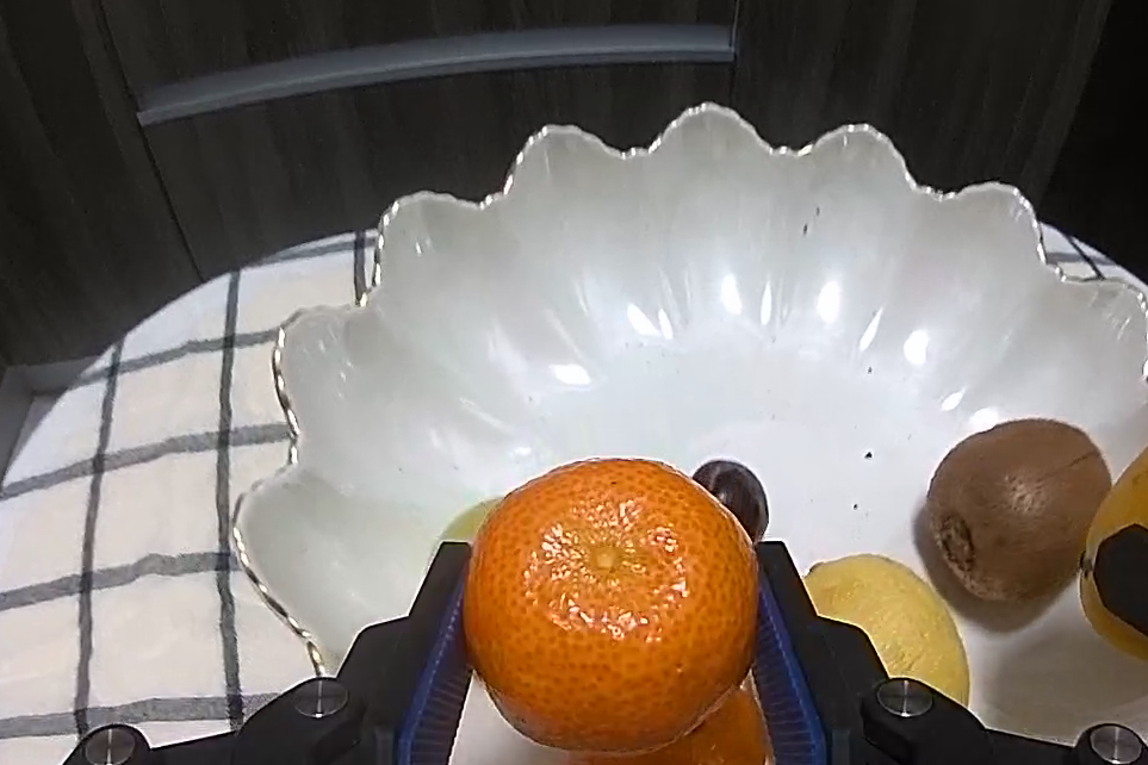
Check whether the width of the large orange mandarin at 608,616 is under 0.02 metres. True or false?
False.
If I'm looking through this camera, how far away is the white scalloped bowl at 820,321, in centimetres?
Looks like 28.3 centimetres.
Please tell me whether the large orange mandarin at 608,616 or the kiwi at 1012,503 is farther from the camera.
Looks like the kiwi.
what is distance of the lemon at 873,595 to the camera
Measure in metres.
The lemon at 873,595 sits about 0.160 metres away.
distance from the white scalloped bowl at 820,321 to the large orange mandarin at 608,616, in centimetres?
My estimate is 21.7 centimetres.
